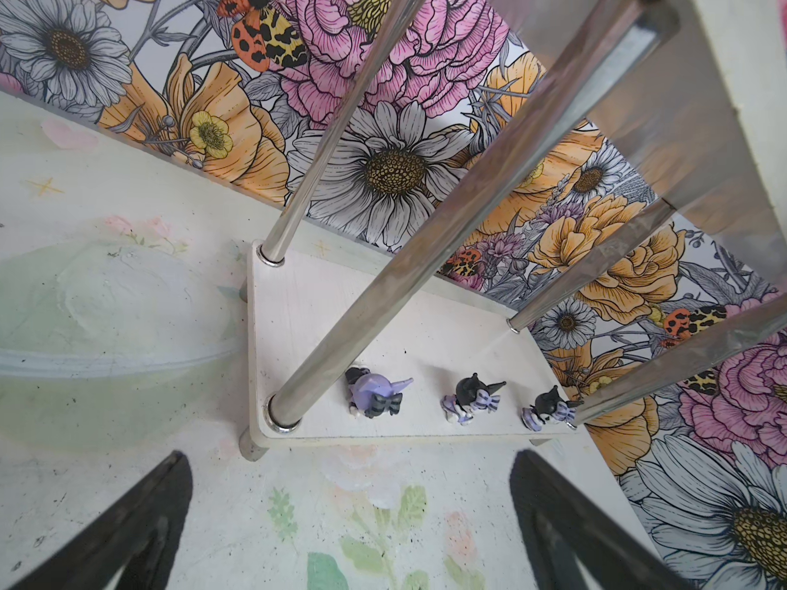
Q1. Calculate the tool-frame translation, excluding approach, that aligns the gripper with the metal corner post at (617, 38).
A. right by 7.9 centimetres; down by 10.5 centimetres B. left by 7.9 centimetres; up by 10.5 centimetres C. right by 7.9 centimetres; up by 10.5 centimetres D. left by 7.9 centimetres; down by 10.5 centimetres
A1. C.

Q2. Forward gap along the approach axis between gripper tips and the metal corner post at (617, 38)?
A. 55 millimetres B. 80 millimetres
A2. A.

